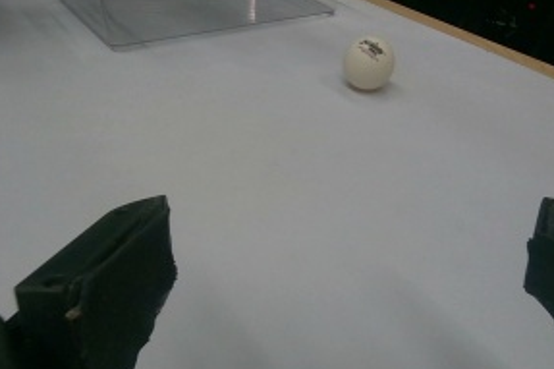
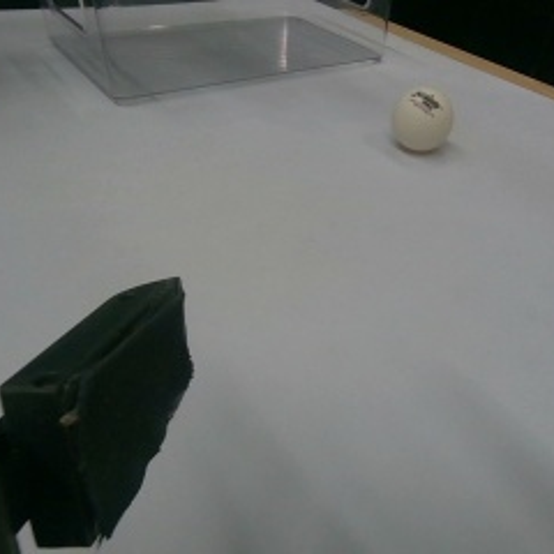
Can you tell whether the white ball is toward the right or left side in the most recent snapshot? right
